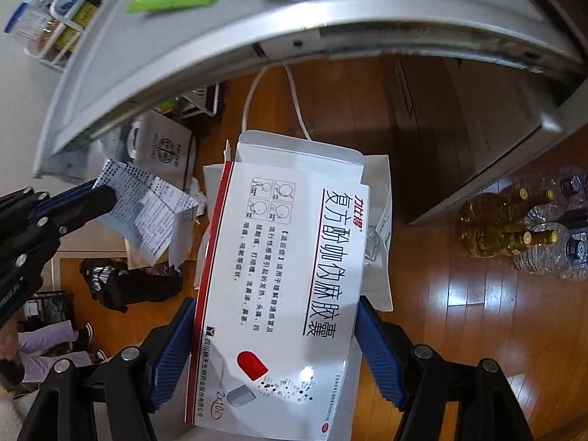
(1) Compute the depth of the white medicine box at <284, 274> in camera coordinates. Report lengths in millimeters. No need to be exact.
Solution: about 105 millimetres
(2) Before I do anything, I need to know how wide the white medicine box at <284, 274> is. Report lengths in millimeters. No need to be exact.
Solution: about 67 millimetres
